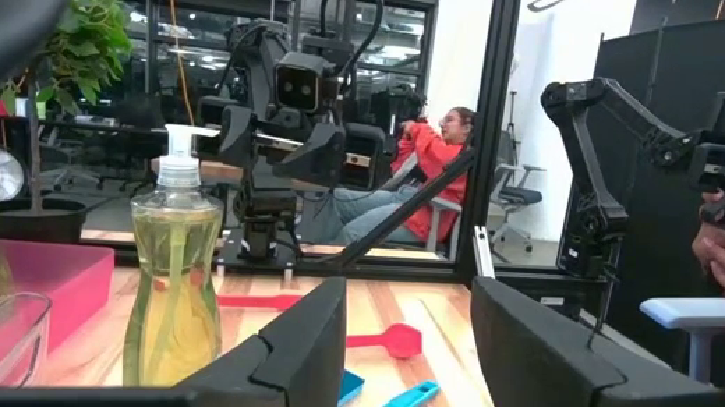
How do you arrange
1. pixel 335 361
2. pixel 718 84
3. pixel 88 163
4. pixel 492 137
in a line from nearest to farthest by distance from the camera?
1. pixel 335 361
2. pixel 492 137
3. pixel 718 84
4. pixel 88 163

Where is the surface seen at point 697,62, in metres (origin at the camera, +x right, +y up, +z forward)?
(1.585, 0.668, 2.109)

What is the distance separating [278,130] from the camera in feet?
1.427

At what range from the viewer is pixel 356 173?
443mm

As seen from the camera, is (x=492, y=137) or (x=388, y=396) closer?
(x=388, y=396)

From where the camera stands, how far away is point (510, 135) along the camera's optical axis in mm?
4502

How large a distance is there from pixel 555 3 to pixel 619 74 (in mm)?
1907

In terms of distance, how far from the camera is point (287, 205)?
0.750 meters

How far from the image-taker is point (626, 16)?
4.084m

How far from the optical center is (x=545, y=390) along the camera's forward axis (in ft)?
0.226

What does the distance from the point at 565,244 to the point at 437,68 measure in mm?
3859

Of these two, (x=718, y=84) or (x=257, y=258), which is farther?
(x=718, y=84)

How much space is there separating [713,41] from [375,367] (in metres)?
2.407

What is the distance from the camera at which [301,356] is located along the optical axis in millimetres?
66

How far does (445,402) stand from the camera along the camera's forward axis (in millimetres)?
439

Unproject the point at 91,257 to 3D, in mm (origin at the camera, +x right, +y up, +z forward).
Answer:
(-341, -68, 569)

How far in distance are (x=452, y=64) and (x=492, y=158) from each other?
390.7 cm

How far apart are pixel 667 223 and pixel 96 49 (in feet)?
7.878

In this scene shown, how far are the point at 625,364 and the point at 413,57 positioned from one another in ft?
15.298

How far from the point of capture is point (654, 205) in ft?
7.273

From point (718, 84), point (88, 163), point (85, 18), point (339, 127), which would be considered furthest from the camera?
point (88, 163)

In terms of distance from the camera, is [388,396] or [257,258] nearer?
[388,396]

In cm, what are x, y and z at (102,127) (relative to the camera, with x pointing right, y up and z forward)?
(-234.4, 68.3, 412.6)
